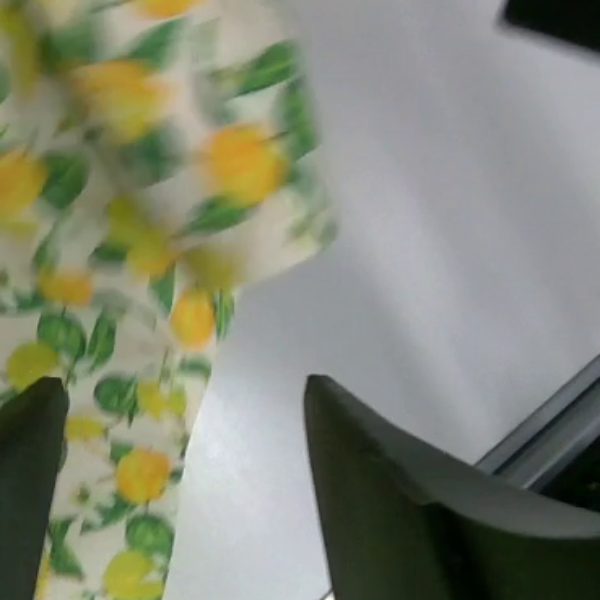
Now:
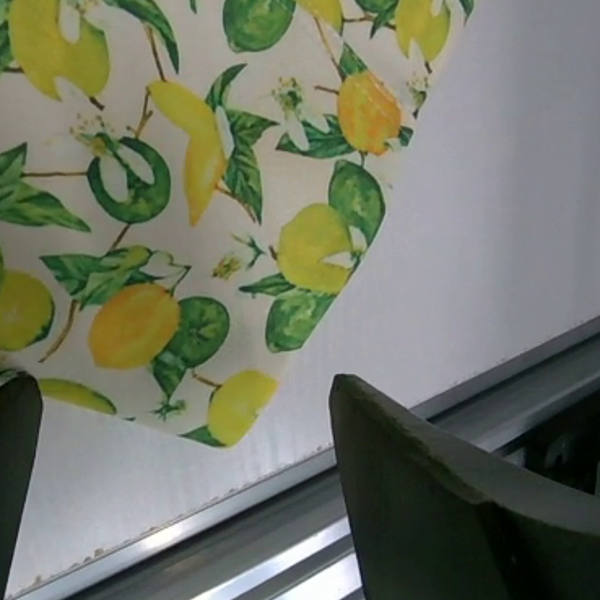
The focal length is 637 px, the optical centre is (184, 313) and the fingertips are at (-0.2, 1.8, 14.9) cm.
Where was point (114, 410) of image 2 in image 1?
out of view
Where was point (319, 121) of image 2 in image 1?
[106, 498]
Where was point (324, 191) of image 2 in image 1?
[123, 541]
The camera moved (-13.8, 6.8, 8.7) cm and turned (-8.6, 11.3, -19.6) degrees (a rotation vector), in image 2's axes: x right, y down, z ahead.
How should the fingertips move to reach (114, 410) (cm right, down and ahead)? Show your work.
Same point in image 1: out of view, so can't triangulate
Depth by eye ≈ 16.9 cm
Right of the camera = (x - centre x) * depth / focal length = (114 - 184) * 16.9 / 637 = -1.9 cm
Down from the camera = (y - centre y) * depth / focal length = (410 - 313) * 16.9 / 637 = 2.6 cm
Offset = (right, down, depth) - fingertips = (-1.9, 2.6, 16.9) - (-0.2, 1.8, 14.9) = (-1.7, 0.8, 2.0) cm
Between the fingers? no
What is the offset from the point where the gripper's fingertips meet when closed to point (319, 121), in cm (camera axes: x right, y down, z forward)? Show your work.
Same point in image 1: (106, 498)
Lens distortion: small
Without the rotation = (106, 498) rotated by (8.6, -11.3, 19.6) degrees = (-64, 347)
Shift in x = -64 - 319 = -383 px
Pixels from centre = -64 - 184 = -248 px
Depth = (focal length * move right - pixels from centre * move ahead) / shift = (637 * (-13.8) - (-248) * 8.7) / (-383) = (-8790.6 - (-2157.6)) / (-383) = -6633 / (-383) = 17.3 cm
Right of the camera = (x - centre x) * depth / focal length = (319 - 184) * 17.3 / 637 = 3.7 cm
Down from the camera = (y - centre y) * depth / focal length = (121 - 313) * 17.3 / 637 = -5.2 cm
Offset = (right, down, depth) - fingertips = (3.7, -5.2, 17.3) - (-0.2, 1.8, 14.9) = (3.9, -7.0, 2.4) cm
Between the fingers? no
